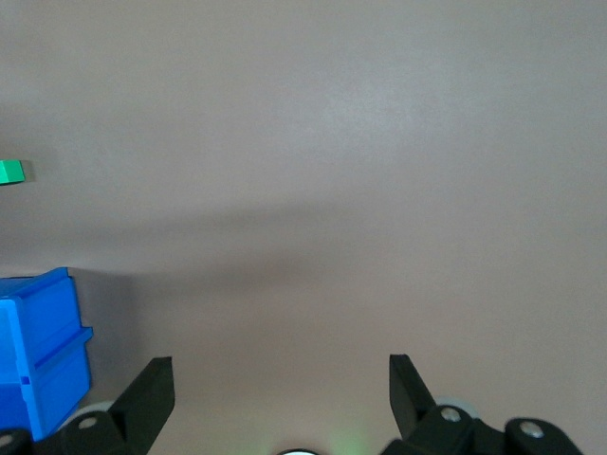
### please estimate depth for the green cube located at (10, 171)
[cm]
Roughly 58.8 cm

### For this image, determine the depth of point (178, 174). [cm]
Roughly 60.4 cm

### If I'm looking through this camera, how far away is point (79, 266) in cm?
Roughly 64.2 cm

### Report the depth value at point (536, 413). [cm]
Roughly 66.3 cm

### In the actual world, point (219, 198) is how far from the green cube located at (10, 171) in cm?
Roughly 33.7 cm

